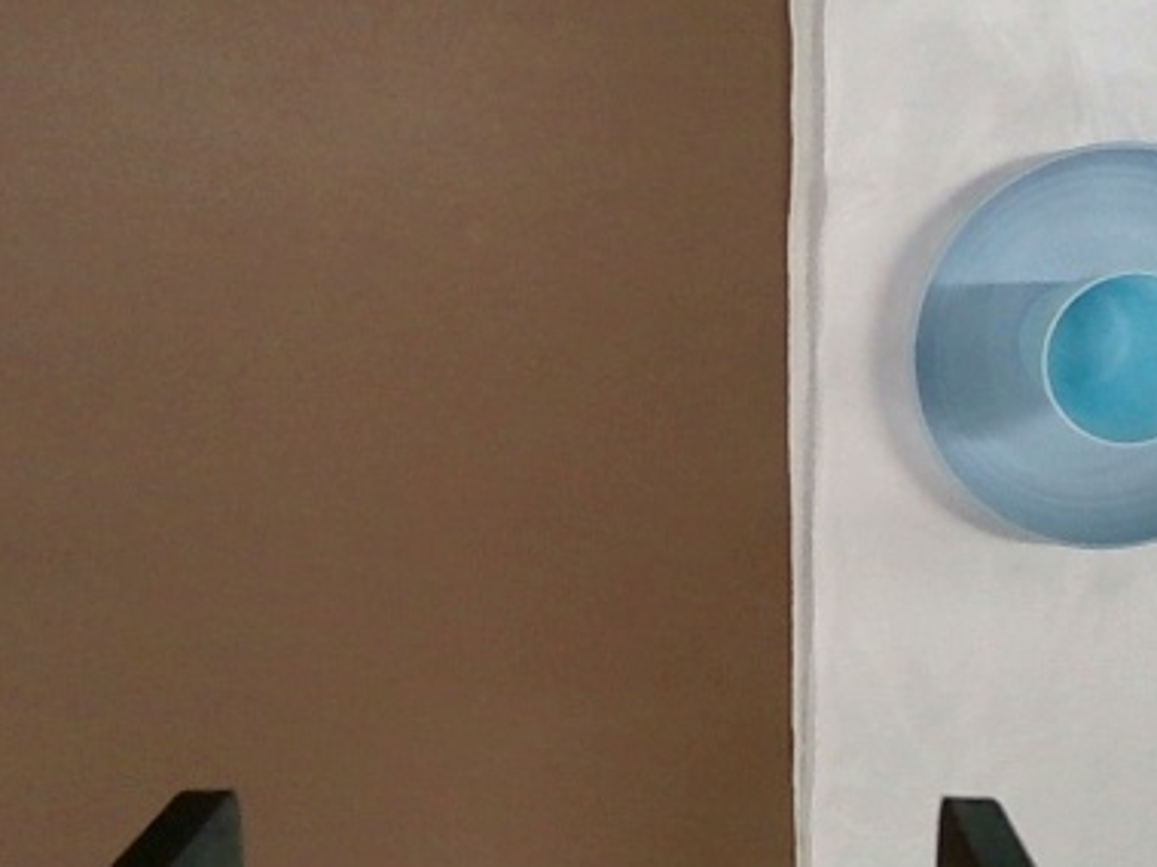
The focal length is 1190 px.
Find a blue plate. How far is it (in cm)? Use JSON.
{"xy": [1124, 206], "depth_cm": 57.6}
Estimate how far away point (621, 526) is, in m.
0.61
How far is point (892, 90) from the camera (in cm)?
57.1
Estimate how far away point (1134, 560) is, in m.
0.61
